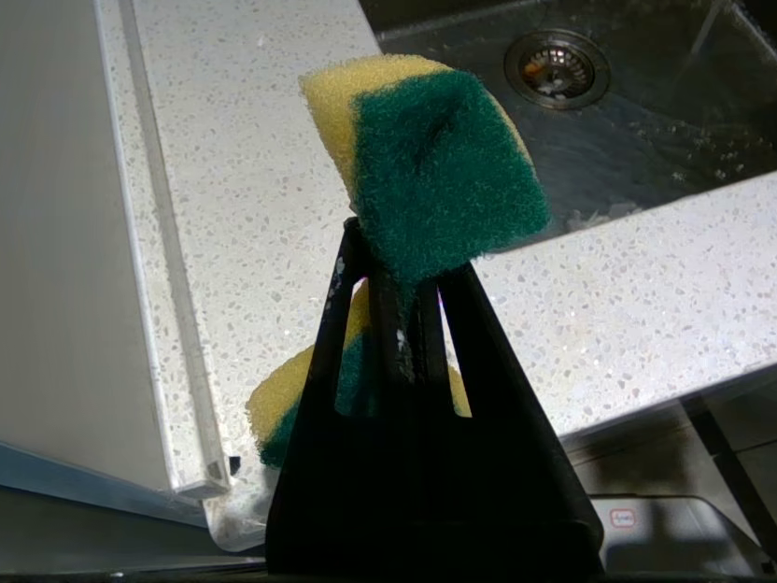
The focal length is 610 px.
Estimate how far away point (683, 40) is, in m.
0.710
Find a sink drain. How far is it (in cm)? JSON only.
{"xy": [556, 65], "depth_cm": 69.6}
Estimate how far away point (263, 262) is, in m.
0.346
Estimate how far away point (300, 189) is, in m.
0.367
